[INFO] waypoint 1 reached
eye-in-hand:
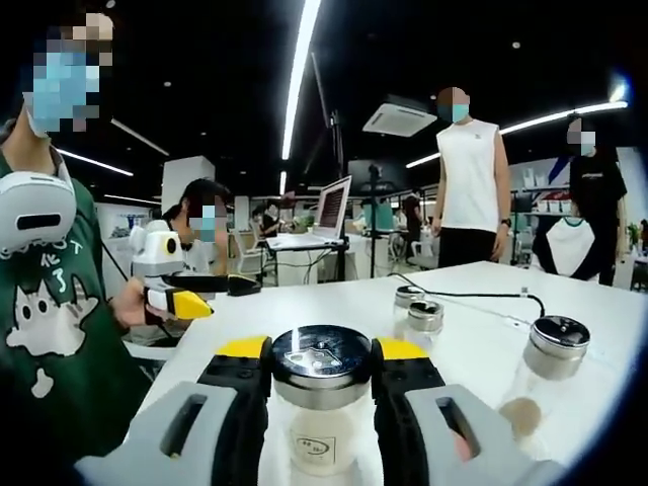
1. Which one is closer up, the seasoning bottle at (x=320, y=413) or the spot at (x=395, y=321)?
seasoning bottle at (x=320, y=413)
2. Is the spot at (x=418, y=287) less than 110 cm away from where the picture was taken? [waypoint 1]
Yes.
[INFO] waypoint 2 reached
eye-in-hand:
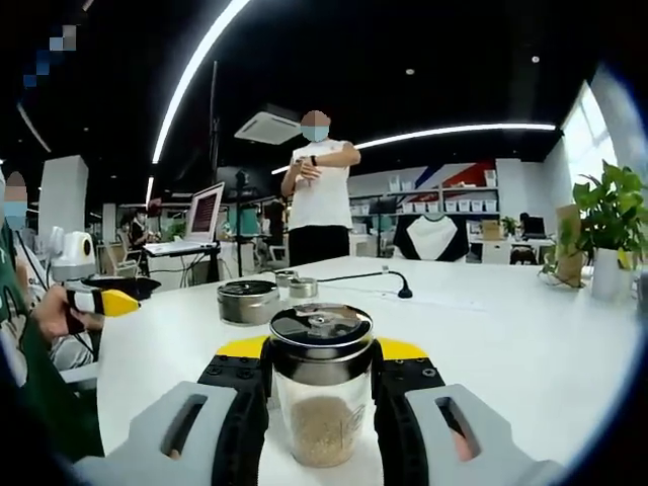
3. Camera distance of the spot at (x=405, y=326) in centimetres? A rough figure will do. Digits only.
33
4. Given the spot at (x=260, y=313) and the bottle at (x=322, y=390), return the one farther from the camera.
spot at (x=260, y=313)
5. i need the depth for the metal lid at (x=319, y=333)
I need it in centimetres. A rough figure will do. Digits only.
9
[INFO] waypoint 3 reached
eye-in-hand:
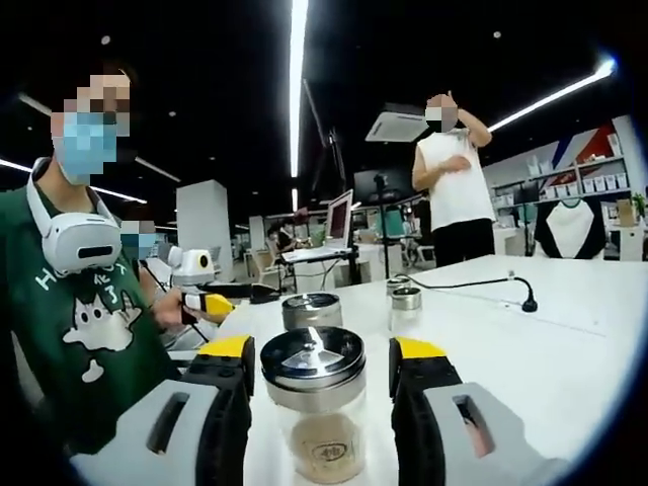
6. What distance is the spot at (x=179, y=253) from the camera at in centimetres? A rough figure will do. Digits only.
33
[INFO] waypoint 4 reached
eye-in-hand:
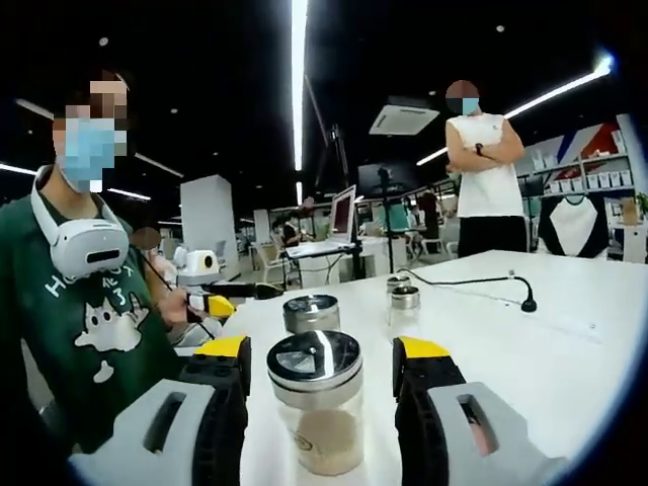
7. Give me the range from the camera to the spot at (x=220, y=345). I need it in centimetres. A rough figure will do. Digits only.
9
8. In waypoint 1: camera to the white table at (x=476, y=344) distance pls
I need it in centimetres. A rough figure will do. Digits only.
24
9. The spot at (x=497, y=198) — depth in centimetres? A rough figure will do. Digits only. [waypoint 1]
84
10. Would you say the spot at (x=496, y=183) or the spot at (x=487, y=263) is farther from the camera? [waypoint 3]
spot at (x=496, y=183)
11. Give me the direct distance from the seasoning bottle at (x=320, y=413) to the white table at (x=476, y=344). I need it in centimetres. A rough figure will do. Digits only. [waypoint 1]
26
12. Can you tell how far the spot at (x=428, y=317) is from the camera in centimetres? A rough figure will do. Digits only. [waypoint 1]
20
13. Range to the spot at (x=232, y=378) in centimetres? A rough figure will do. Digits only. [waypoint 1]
6
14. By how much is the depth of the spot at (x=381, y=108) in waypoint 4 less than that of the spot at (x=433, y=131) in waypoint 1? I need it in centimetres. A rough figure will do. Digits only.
82
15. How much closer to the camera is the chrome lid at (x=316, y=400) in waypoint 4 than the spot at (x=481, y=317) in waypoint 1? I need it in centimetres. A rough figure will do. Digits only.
25
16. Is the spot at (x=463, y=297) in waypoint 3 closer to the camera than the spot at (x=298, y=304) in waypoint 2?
No.
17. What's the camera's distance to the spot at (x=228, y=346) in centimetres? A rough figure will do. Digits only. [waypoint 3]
8
